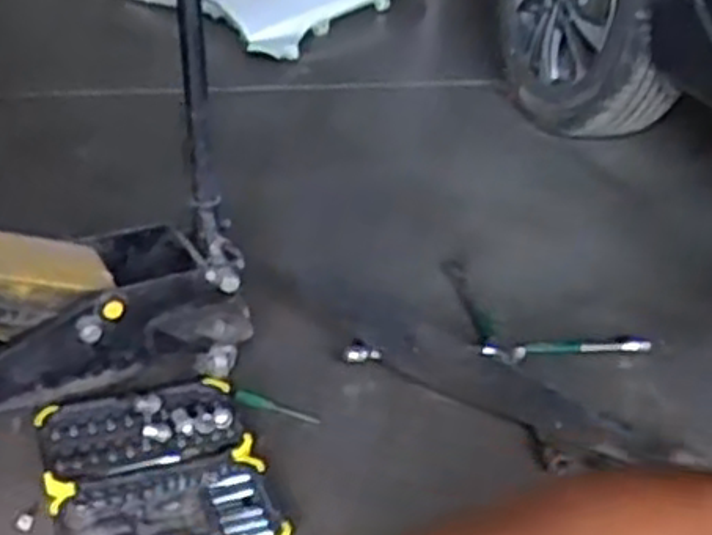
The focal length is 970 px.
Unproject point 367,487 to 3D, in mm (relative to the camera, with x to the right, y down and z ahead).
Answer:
(15, 296, 1306)

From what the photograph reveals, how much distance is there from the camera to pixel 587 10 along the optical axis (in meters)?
2.110

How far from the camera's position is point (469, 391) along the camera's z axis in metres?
1.393

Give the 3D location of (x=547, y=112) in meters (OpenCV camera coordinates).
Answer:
(0.451, -0.364, 2.287)

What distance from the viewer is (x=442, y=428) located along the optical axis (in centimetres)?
138.0

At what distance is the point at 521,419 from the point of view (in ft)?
4.451

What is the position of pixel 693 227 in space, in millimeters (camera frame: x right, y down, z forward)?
(614, -73, 1760)

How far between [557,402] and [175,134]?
89.5 centimetres

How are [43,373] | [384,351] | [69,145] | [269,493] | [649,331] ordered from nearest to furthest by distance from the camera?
[269,493] < [43,373] < [384,351] < [649,331] < [69,145]

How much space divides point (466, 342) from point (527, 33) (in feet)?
3.933

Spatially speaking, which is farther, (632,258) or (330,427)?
(632,258)

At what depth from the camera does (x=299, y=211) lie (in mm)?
1957

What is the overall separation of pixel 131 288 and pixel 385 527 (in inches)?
18.48

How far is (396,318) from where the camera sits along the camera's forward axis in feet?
4.828

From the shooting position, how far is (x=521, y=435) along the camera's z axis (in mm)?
1345

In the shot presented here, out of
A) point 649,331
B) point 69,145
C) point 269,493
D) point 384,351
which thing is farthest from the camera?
point 69,145

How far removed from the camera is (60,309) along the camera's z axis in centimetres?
130.3

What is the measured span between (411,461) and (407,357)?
16.3 cm

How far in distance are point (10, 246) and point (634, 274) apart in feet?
3.504

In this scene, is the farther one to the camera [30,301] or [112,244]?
[112,244]

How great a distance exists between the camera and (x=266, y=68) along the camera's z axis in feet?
8.404

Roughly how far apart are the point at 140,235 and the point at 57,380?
25.8cm

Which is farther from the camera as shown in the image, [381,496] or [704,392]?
[704,392]
